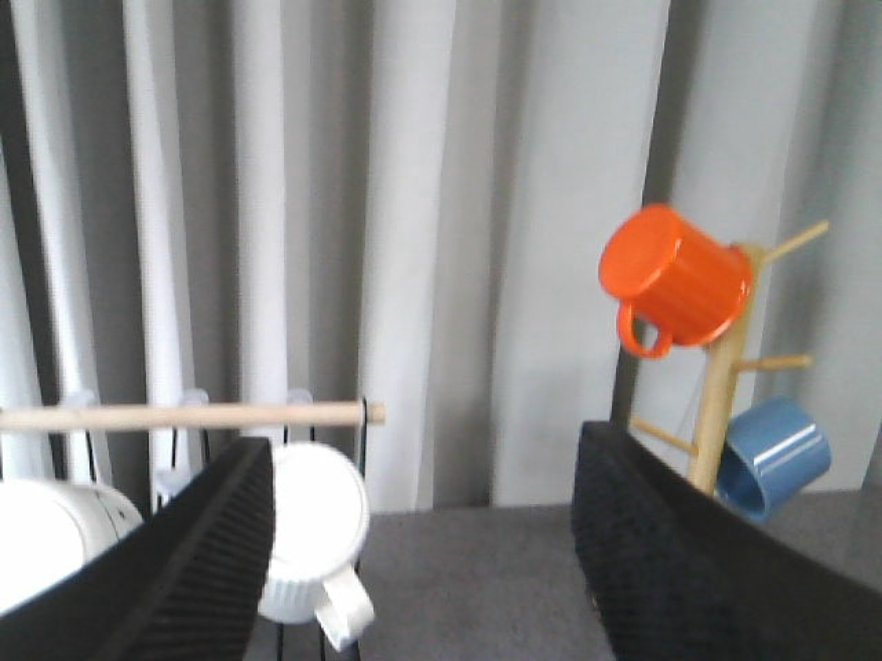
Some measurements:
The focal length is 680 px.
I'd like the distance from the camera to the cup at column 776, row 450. 47.8 cm.
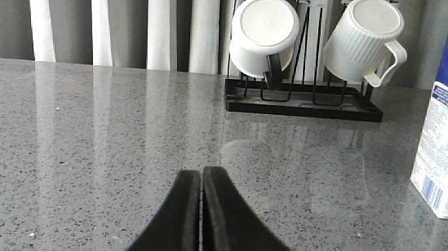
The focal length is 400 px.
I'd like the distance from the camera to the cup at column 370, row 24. 51.7 cm.
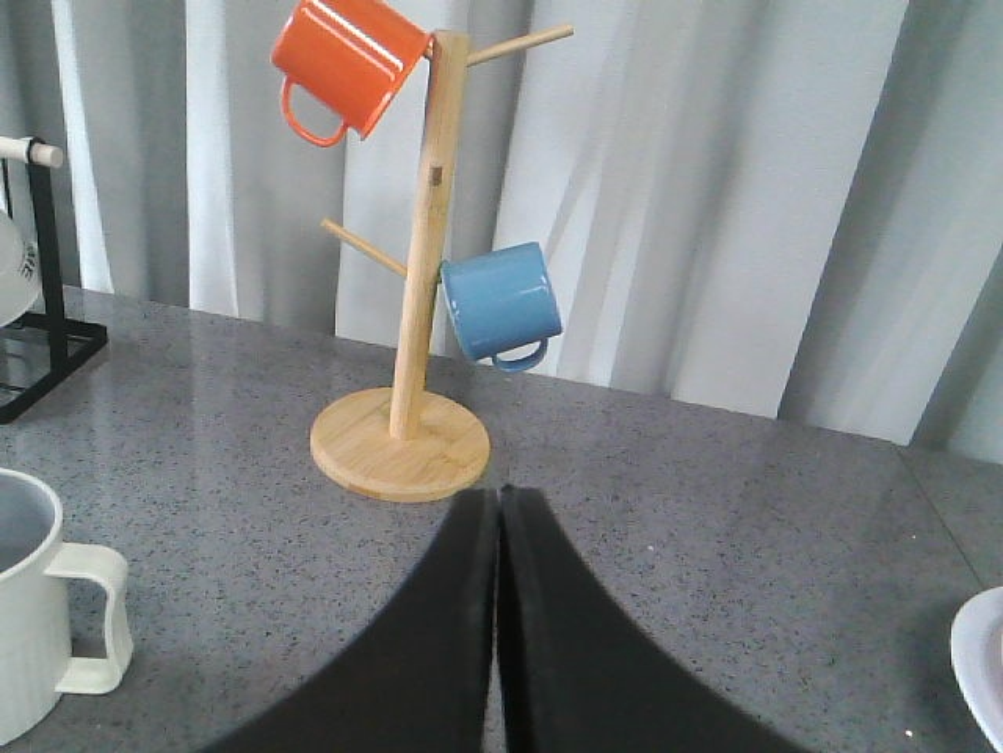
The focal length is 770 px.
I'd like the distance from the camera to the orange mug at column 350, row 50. 43.0 cm.
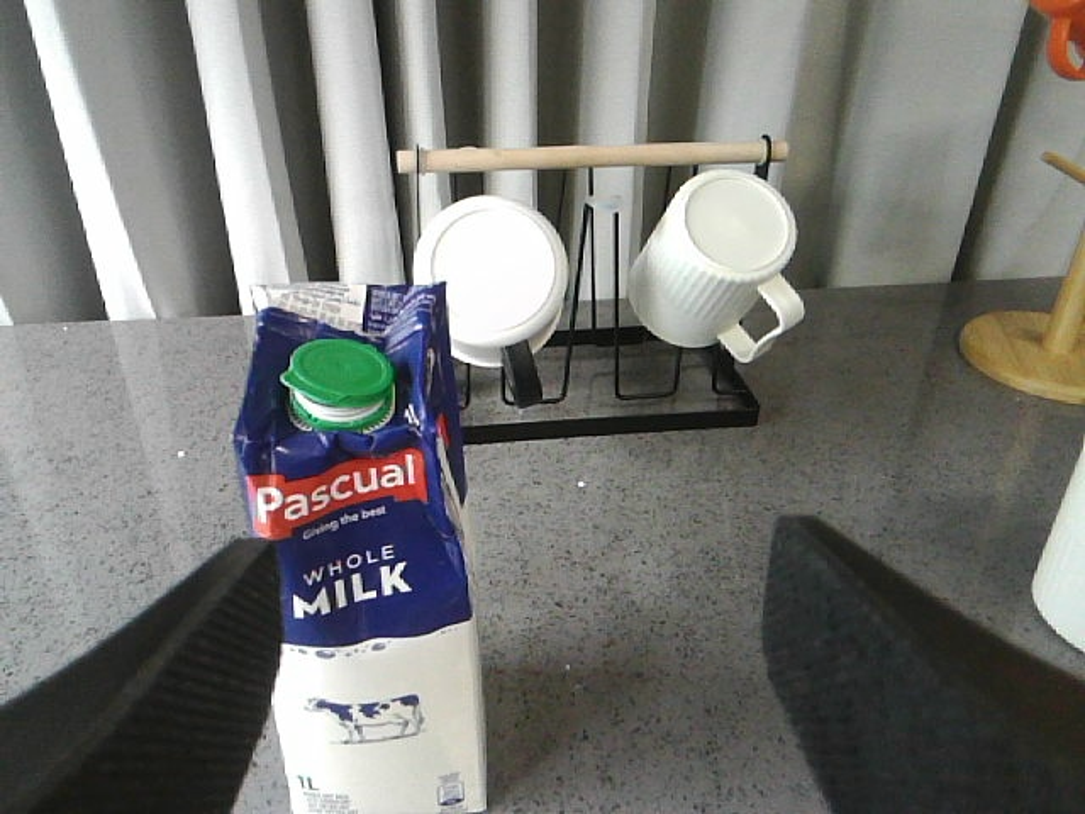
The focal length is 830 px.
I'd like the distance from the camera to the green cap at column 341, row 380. 24.4 cm.
